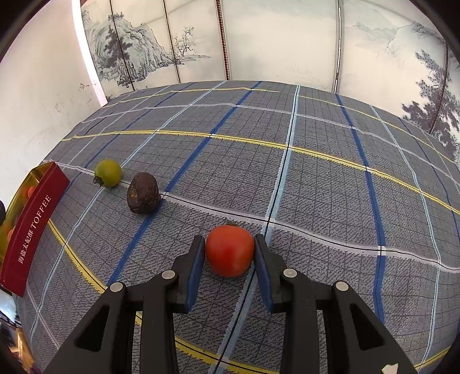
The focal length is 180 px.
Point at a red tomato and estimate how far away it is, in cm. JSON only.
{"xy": [230, 250], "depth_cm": 10.0}
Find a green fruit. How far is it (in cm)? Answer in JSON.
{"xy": [108, 173], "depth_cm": 17.0}
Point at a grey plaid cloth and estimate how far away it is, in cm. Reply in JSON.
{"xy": [316, 178], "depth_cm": 16.4}
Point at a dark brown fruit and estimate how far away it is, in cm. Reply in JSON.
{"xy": [143, 192], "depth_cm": 14.2}
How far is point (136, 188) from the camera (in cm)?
14.4
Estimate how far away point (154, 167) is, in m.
0.202
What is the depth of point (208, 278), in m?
0.114
